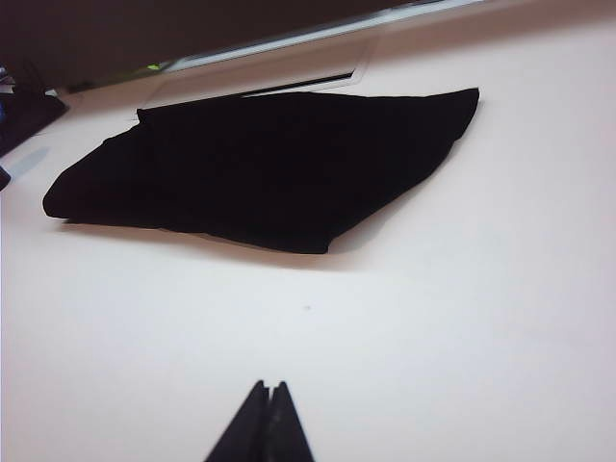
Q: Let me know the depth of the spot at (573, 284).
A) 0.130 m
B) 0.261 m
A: B)
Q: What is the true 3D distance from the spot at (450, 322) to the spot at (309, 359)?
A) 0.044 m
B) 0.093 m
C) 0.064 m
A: B)
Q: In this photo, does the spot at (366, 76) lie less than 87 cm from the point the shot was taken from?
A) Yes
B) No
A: A)
